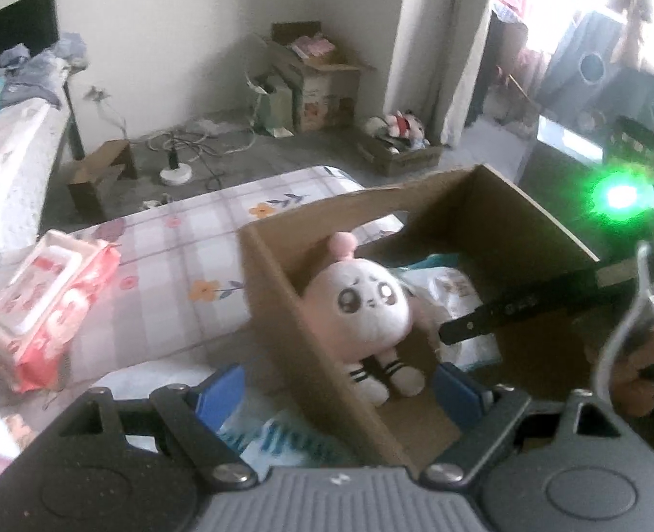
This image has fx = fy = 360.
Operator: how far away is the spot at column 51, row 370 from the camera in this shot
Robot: It's about 0.269 m away.
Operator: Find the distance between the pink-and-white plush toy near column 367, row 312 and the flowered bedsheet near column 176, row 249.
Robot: They're about 0.250 m apart.
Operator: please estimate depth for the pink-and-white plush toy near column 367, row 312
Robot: It's about 0.283 m away.
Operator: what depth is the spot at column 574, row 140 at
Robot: 1.046 m, roughly.
